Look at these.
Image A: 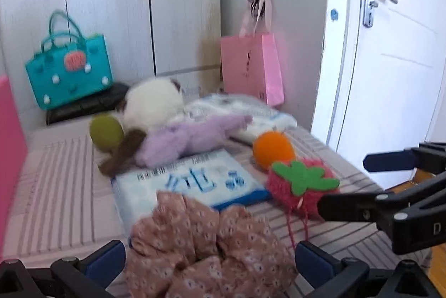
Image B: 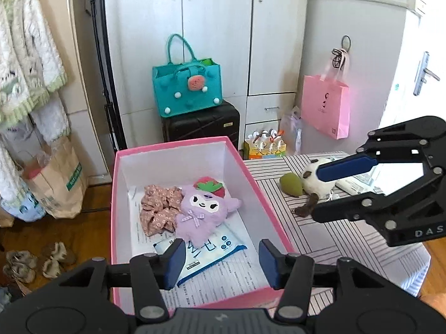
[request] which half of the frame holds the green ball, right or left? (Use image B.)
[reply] Right
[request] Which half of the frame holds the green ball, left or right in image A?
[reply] Left
